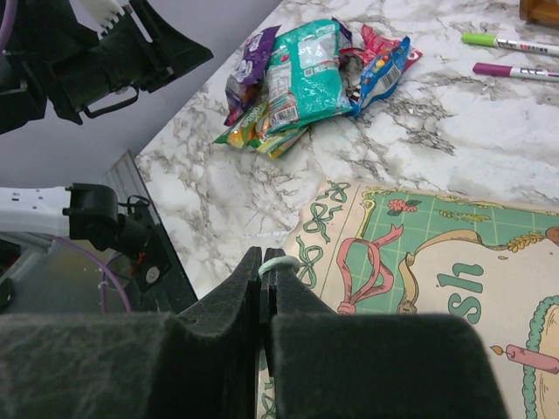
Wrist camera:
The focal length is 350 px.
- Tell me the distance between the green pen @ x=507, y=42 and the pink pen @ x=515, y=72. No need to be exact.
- roughly 0.05 m
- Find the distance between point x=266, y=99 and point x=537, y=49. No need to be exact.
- roughly 0.37 m
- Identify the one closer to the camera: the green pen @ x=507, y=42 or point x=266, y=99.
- the green pen @ x=507, y=42
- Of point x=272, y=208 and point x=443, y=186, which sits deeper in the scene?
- point x=272, y=208
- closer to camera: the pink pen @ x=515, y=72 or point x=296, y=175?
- the pink pen @ x=515, y=72
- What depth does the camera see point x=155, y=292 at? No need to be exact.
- roughly 0.55 m
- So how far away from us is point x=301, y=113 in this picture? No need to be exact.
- roughly 0.48 m
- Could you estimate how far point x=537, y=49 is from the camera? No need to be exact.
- roughly 0.39 m
